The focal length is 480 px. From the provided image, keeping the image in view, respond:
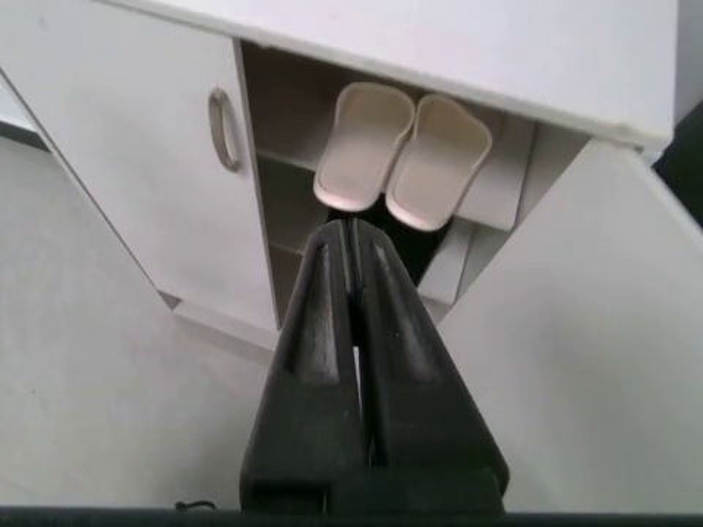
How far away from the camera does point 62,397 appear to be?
1.016m

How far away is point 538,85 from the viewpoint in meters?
0.349

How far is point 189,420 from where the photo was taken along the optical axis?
1.018 m

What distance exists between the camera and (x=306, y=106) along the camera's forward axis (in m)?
0.637

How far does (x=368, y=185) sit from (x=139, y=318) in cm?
78.0

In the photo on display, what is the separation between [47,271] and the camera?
1135 millimetres

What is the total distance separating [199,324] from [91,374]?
26.4cm

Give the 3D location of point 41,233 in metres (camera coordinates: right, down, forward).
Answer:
(-0.803, -0.078, 1.177)

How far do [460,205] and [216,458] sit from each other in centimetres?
76.2

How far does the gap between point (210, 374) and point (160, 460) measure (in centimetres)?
20.3

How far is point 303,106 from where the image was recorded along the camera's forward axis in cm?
64.0

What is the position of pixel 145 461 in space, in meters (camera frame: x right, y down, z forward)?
(-0.436, 0.419, 0.980)

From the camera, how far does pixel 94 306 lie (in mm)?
1105

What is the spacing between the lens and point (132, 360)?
1.058 metres

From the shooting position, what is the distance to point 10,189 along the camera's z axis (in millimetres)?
1223

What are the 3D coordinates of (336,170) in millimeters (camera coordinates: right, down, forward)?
(-20, -111, 571)

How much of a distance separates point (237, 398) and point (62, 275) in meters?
0.544

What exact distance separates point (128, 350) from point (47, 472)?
29.1 centimetres
